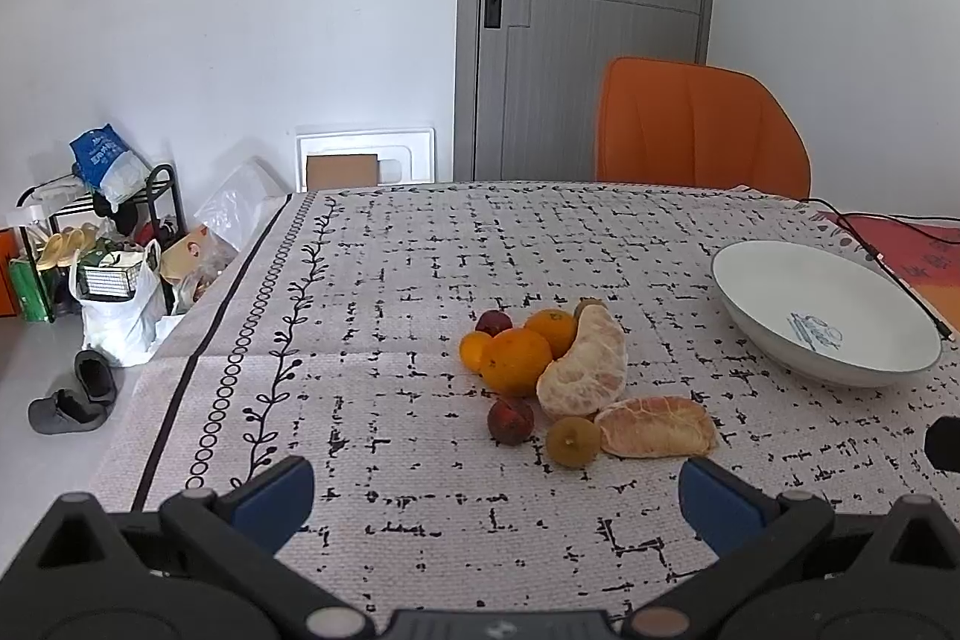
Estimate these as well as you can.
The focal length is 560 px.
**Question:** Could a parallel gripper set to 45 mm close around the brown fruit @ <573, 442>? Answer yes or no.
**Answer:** Yes

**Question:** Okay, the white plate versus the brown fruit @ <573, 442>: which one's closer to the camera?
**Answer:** brown fruit

